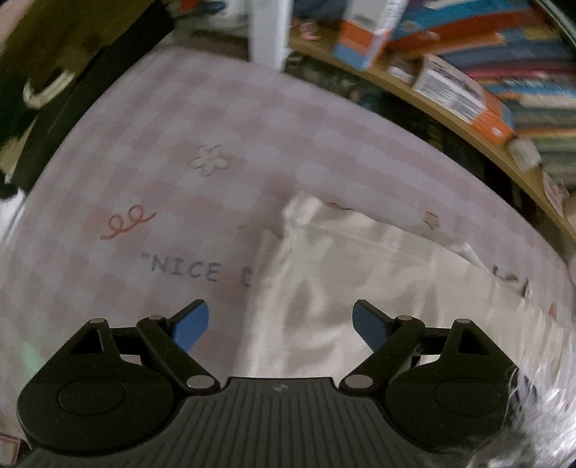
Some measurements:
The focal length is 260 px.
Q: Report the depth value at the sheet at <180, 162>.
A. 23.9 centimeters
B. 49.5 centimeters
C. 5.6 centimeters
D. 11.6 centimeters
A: A
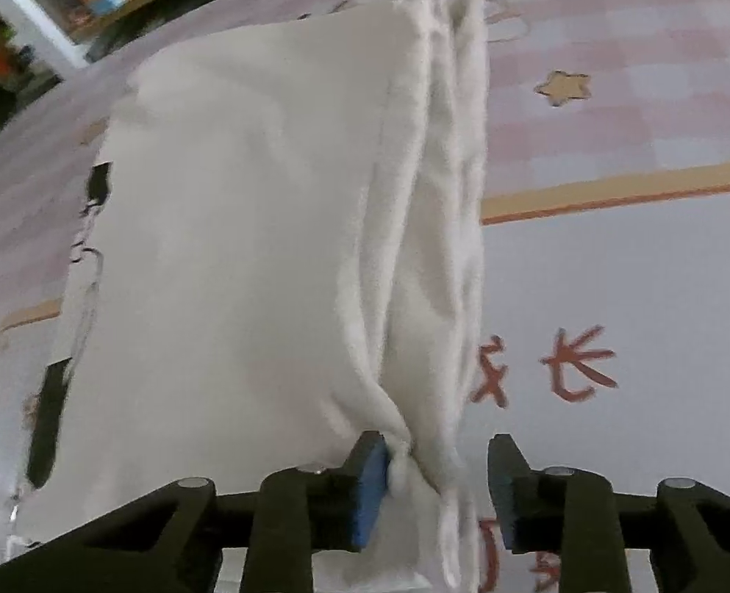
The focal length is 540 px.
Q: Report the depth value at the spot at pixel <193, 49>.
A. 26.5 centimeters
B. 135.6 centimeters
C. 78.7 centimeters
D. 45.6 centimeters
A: A
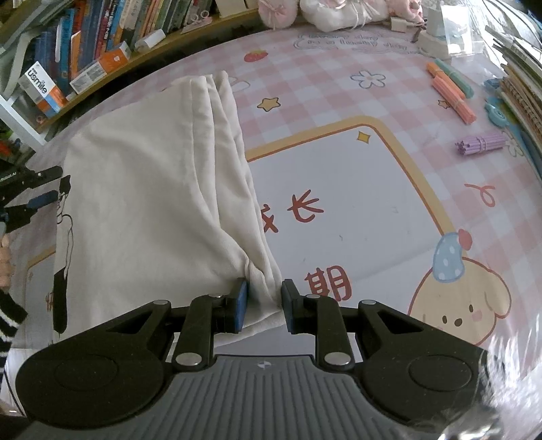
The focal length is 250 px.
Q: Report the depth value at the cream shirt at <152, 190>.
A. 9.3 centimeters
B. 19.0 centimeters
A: B
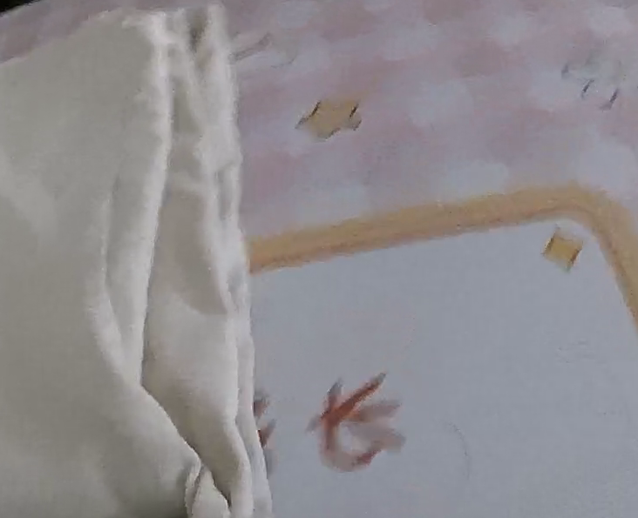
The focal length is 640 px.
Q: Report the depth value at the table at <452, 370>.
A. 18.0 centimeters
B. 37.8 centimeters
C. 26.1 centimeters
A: A
